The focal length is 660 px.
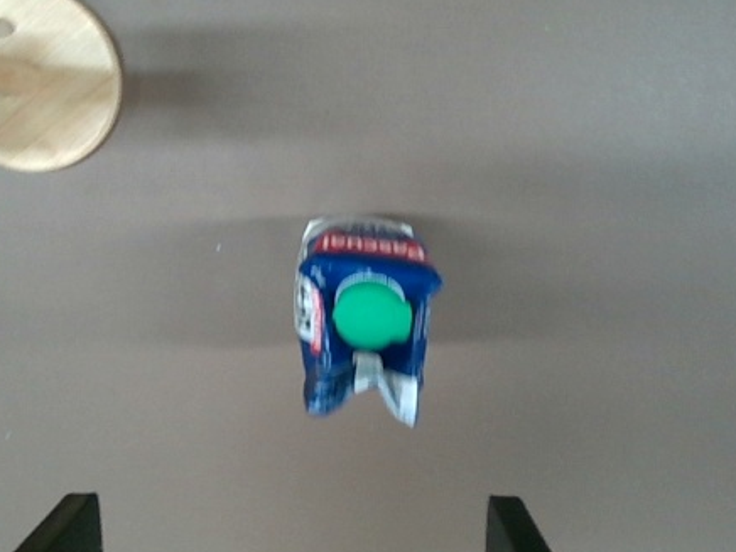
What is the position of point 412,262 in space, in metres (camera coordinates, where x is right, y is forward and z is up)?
(0.021, 0.313, 0.006)

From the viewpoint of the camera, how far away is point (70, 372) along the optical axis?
1.610 feet

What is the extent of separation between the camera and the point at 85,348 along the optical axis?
0.487m

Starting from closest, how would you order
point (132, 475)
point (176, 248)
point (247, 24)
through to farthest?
point (247, 24) → point (176, 248) → point (132, 475)

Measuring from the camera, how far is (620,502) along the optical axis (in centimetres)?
54.4

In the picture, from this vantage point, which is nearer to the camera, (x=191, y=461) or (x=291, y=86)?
(x=291, y=86)

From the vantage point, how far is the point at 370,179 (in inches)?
18.68

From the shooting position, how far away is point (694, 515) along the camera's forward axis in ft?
1.807

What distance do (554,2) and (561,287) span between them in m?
0.202

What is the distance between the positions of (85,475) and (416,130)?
0.373m

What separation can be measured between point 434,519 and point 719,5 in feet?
1.431

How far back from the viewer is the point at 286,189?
472 millimetres

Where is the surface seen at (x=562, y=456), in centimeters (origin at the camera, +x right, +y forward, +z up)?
(15.6, 53.2, -14.6)

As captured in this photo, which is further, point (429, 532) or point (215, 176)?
point (429, 532)

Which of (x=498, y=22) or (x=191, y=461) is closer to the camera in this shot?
(x=498, y=22)

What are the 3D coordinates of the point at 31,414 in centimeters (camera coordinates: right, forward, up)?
(-26.4, 49.6, -10.8)

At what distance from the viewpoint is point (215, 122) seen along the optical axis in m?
0.458

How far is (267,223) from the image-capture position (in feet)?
1.563

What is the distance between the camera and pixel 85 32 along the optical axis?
16.96 inches

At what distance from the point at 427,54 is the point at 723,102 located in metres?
0.215

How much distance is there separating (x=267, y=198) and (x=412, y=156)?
109 mm

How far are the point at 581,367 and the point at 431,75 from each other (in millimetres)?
250

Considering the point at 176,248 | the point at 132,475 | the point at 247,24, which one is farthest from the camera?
the point at 132,475
